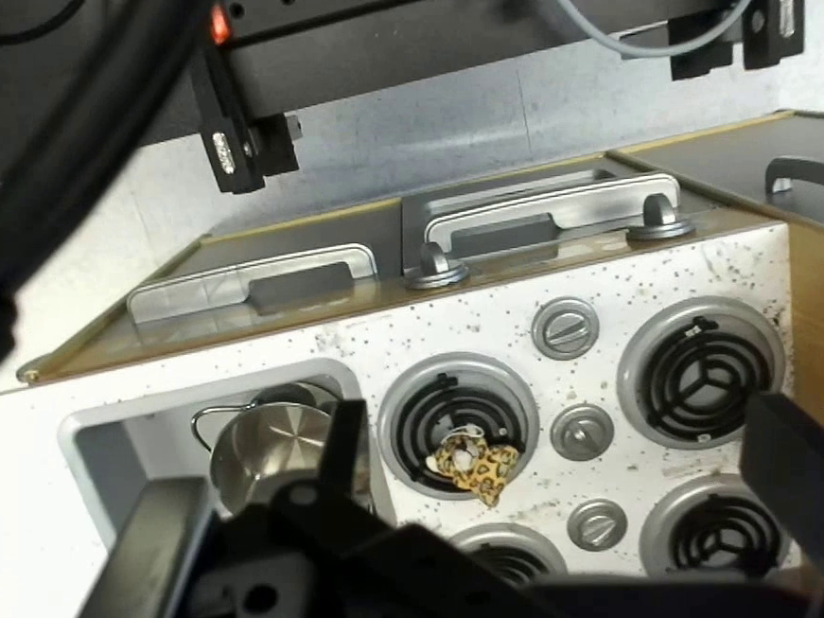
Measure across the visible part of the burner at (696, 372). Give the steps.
Real size: about 12.9 cm
Endpoints: (644, 434), (751, 307)
Size in the image = sqrt((751 - 644)^2 + (434 - 307)^2) = 166 px
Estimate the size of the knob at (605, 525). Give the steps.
Real size: about 5.1 cm
Endpoints: (568, 525), (626, 525)
Size in the image = 626 - 568 = 58 px
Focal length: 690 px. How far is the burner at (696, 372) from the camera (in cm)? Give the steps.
Depth = focal length * real size / size in the image = 690 * 12.9 / 166 = 53.6 cm
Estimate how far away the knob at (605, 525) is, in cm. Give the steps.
Depth = focal length * real size / size in the image = 690 * 5.1 / 58 = 60.7 cm
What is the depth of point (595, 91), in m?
1.010
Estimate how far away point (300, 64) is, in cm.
34.0
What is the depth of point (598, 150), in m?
1.038
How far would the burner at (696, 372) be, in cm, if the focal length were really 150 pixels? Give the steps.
Depth = focal length * real size / size in the image = 150 * 12.9 / 166 = 11.7 cm
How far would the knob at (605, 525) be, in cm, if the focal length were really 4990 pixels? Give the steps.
Depth = focal length * real size / size in the image = 4990 * 5.1 / 58 = 438.8 cm
